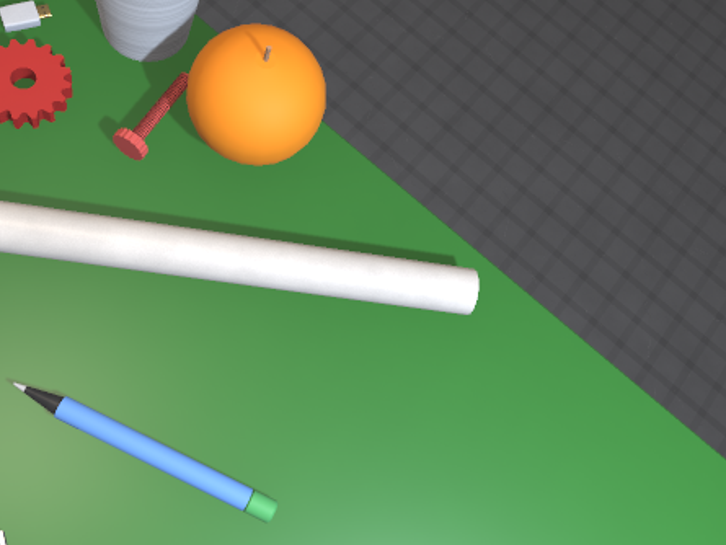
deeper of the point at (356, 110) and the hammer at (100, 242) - the point at (356, 110)
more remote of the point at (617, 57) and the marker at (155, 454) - the point at (617, 57)
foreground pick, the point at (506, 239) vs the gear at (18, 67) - the gear at (18, 67)
